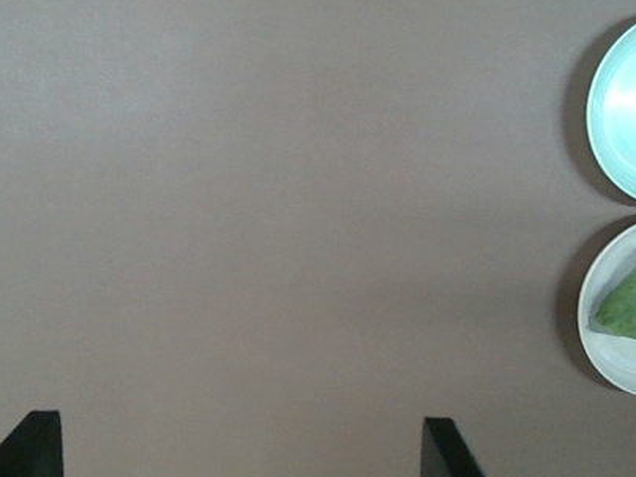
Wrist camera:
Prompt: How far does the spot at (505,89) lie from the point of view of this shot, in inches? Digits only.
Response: 24.7

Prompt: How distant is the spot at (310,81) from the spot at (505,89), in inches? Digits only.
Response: 7.9

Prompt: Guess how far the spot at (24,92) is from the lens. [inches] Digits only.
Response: 23.4

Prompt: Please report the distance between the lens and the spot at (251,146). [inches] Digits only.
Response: 24.4

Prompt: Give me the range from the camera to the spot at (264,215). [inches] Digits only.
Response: 24.9

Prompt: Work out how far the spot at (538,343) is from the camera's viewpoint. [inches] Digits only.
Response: 26.7

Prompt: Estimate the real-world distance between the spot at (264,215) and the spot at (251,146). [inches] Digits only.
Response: 2.9

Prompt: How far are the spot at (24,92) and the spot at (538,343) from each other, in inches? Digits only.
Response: 23.6

